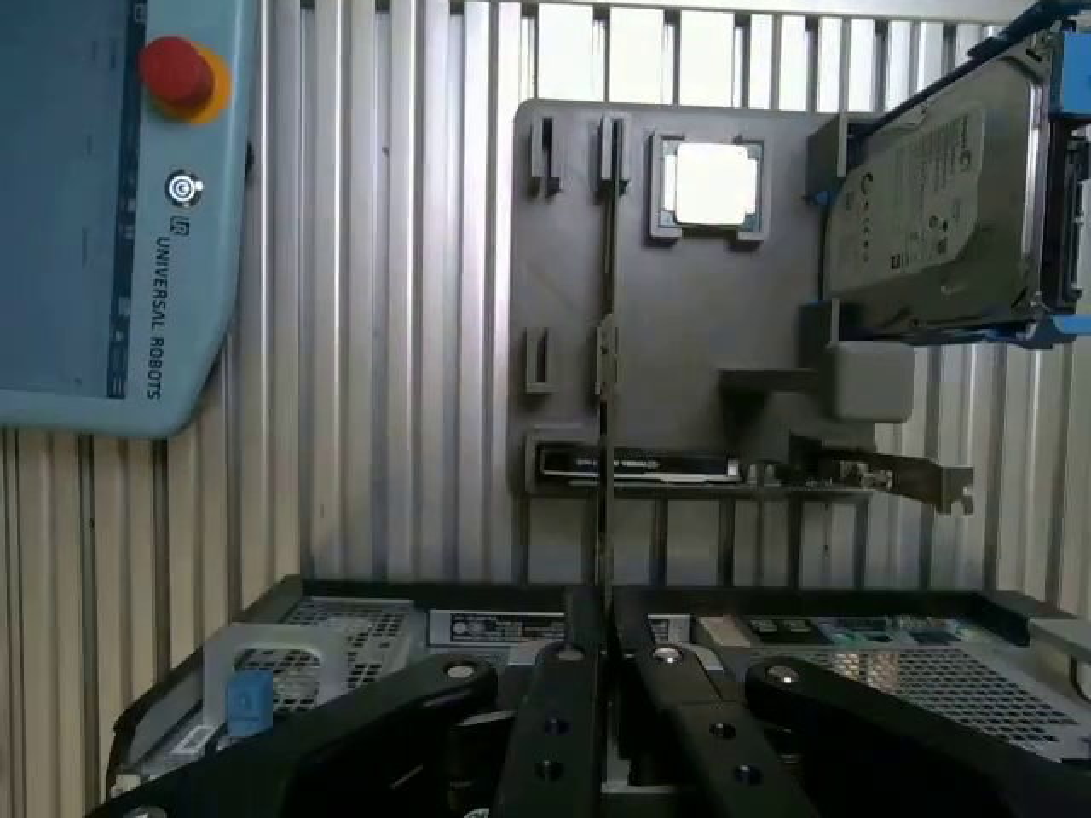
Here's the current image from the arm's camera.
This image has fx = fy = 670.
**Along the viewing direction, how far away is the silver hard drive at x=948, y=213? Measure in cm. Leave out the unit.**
26.7

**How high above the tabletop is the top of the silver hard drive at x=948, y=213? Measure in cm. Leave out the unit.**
15.7

